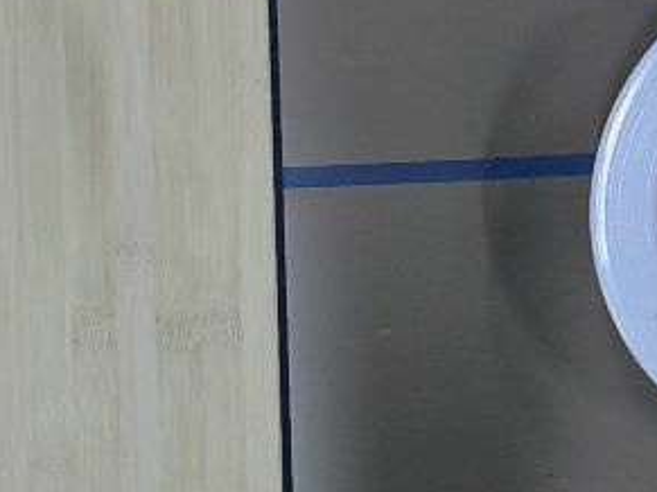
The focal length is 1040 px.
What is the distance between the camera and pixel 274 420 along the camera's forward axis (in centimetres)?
48.0

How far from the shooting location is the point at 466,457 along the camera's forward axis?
49.4 centimetres

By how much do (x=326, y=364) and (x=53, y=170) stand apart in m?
0.153

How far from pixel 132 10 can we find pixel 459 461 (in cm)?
25.7

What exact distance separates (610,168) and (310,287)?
145mm

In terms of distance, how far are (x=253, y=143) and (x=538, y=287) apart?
149mm

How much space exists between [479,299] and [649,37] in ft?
0.473

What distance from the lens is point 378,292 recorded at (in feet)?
1.598

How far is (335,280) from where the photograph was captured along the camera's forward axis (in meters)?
0.486

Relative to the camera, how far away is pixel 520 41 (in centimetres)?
47.9

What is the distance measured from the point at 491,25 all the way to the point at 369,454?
20.8cm

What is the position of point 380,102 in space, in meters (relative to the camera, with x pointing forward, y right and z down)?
(0.480, 0.024, -0.066)

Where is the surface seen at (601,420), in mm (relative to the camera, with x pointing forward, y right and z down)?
(494, 129, 82)

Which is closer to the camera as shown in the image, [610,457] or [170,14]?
[170,14]

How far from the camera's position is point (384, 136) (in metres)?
0.482

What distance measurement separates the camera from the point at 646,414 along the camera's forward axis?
1.623ft

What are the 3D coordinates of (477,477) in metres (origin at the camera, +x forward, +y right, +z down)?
(0.495, 0.070, 0.109)

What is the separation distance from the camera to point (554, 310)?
490mm

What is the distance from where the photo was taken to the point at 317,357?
48.9 cm
